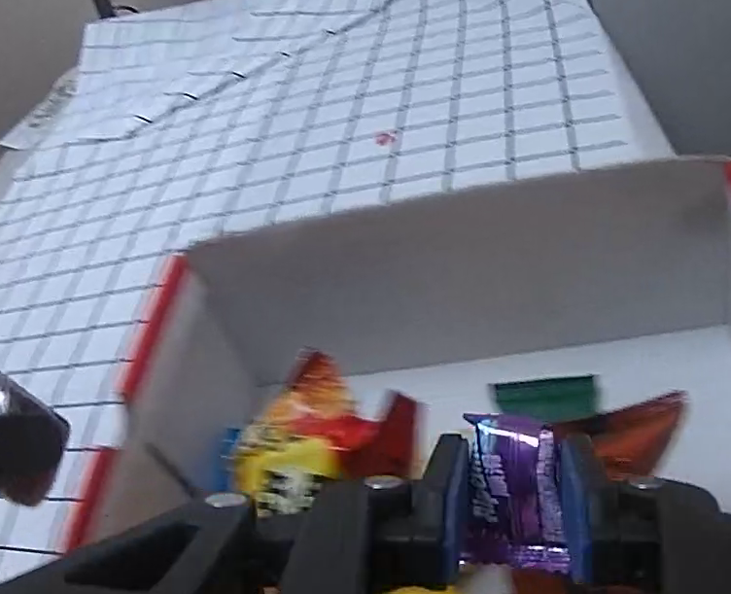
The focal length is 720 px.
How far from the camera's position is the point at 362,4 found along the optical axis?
0.840m

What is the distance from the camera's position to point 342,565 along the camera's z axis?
3.03 inches

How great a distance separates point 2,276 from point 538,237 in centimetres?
55.9

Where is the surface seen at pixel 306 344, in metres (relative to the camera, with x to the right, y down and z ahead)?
(-0.033, 0.027, 0.407)

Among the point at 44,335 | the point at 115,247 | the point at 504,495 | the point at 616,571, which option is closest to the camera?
the point at 616,571

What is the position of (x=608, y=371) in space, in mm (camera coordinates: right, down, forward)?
(125, 40, 360)

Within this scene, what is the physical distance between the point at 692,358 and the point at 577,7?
0.477 m

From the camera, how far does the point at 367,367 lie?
413 mm

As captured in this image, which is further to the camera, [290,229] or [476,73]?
[476,73]

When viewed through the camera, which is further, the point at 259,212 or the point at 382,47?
the point at 382,47

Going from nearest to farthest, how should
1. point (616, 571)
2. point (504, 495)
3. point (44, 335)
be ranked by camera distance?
point (616, 571) → point (504, 495) → point (44, 335)

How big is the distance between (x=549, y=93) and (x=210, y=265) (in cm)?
34.6

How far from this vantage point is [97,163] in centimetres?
77.4

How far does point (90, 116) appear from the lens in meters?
0.884

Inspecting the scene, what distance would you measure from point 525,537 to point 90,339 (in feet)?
1.544

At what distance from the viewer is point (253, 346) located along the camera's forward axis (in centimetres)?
41.3

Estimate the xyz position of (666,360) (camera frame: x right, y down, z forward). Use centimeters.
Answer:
(15.4, 3.3, 35.0)

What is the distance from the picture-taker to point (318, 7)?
0.872 m

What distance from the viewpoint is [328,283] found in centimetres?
37.5

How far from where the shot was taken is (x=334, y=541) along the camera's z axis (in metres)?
0.083

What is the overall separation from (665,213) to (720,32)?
595mm

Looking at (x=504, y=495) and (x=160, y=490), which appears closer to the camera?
(x=504, y=495)

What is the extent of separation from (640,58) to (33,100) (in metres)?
1.066
